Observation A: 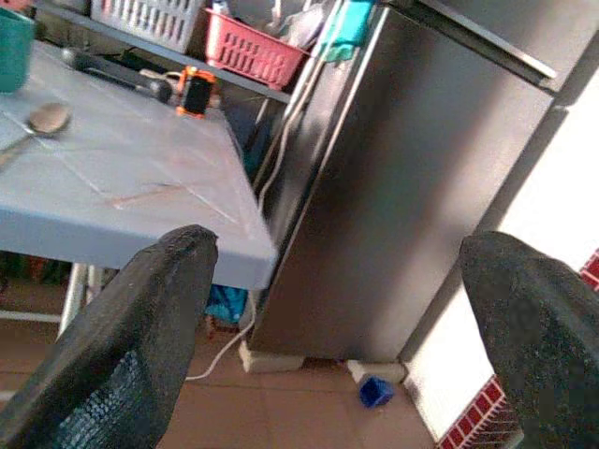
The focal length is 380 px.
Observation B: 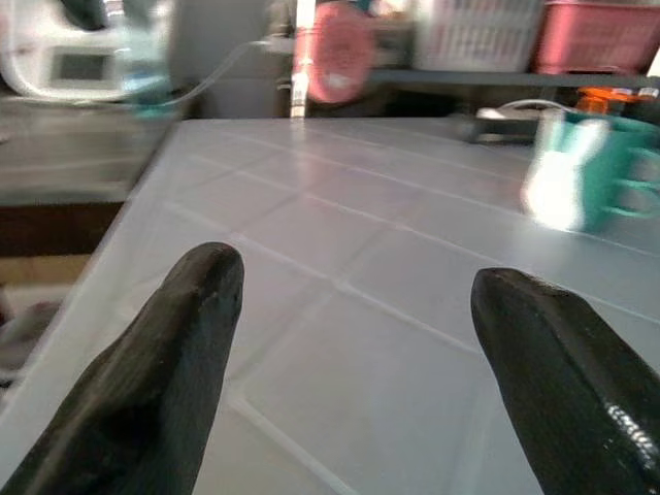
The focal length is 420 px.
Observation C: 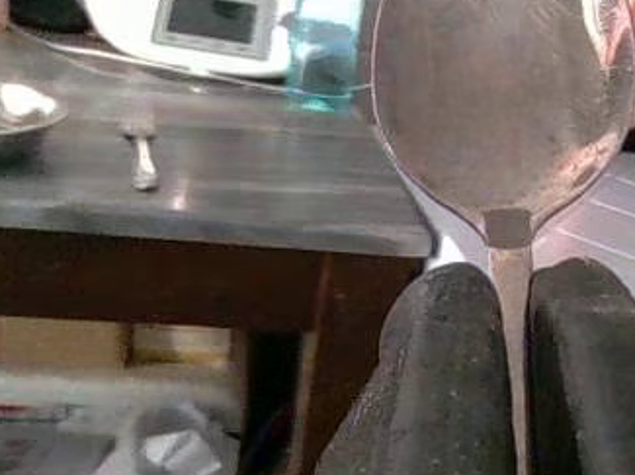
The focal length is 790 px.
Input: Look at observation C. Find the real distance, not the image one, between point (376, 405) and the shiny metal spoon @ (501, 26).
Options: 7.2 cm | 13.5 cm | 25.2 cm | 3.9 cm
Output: 7.2 cm
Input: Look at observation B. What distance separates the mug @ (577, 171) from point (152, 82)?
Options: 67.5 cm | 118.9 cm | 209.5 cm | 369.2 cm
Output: 67.5 cm
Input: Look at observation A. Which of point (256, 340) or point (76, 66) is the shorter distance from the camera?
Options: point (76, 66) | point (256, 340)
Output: point (76, 66)
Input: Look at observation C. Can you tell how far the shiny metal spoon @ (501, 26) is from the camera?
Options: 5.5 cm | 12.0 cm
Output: 12.0 cm
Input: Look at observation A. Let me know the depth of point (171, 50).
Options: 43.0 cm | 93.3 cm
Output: 93.3 cm
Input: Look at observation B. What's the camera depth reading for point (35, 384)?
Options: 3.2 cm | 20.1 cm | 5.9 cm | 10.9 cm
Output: 20.1 cm
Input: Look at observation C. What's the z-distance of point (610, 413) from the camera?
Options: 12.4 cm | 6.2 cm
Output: 6.2 cm
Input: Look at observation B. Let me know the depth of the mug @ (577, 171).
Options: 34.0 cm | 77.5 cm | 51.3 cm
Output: 34.0 cm
